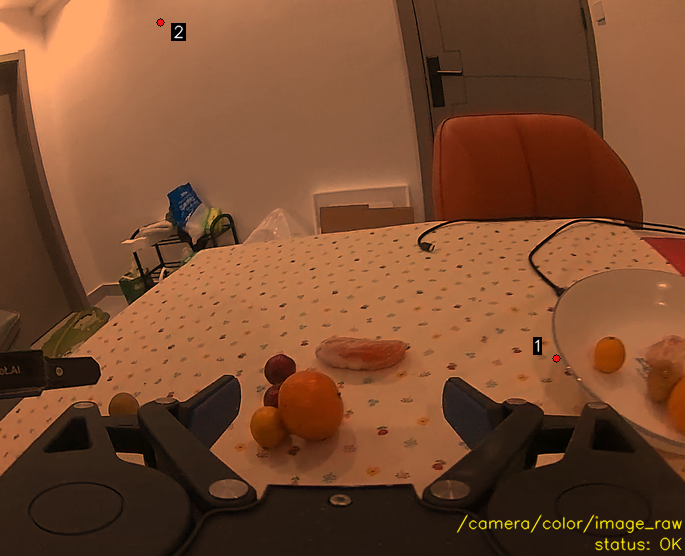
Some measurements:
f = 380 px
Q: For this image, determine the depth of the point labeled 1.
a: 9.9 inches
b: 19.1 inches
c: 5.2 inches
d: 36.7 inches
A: a: 9.9 inches
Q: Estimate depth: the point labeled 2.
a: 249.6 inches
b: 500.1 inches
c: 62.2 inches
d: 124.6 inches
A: c: 62.2 inches
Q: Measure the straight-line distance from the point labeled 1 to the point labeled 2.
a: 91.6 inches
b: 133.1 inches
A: a: 91.6 inches
